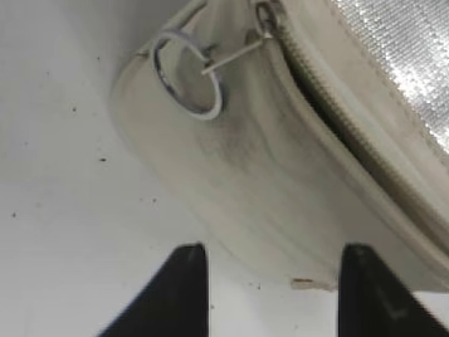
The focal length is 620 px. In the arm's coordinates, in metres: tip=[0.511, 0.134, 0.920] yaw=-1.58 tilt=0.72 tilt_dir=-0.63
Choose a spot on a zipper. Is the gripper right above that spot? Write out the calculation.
Zipper: at (342, 121)
Spot straight below the gripper: (92, 269)
Gap right in the picture ≈ 0.031 m
Gap up in the picture ≈ 0.042 m
Picture right, in the arm's axes = (cos(yaw), sin(yaw)) = (cos(-1.58), sin(-1.58)) = (-0.009, -1.000)
Picture up, in the arm's axes = (-sin(yaw), cos(yaw)) = (1.000, -0.009)
Move = gap right × picture right + gap up × picture up = 0.031 × (-0.009, -1.000) + 0.042 × (1.000, -0.009) = (0.042, -0.031) m
Goal = tip + move = (0.511, 0.134) + (0.042, -0.031) = (0.553, 0.103) m
Length of the move = √(0.042² + (-0.031)²) = 0.052 m
Lined up (within 0.02 m)? 0.052 ≥ 0.02, so no
